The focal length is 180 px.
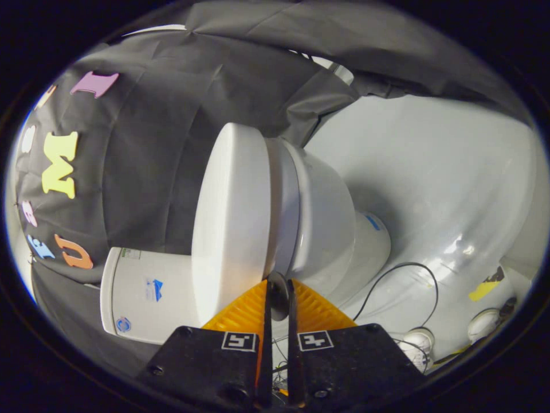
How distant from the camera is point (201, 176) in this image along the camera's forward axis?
92.5cm

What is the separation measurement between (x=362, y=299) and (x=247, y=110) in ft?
3.319

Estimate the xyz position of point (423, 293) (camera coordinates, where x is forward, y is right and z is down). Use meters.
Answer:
(0.297, 0.375, 0.254)

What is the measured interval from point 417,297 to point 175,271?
0.698 m

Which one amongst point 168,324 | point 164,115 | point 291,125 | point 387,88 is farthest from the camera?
point 291,125

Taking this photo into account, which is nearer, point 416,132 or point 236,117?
point 416,132

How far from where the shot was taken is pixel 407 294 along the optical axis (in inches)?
13.14

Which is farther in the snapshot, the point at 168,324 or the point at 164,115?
the point at 164,115

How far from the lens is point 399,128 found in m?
0.489

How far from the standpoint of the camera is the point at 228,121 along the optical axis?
80.2 centimetres

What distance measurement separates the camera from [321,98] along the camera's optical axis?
0.752 meters

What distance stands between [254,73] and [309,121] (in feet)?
1.357

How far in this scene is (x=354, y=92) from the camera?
69.4 cm

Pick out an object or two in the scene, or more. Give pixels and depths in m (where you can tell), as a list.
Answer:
- lid (230, 218)
- rounded bowl (327, 229)
- tank (147, 295): 0.348 m
- seat (282, 206)

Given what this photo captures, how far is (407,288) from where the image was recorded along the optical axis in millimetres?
344

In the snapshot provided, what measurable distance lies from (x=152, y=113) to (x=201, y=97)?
25.5 centimetres

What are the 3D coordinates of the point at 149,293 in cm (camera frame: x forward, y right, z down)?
(35.9, -34.9, 27.0)

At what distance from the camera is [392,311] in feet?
1.122
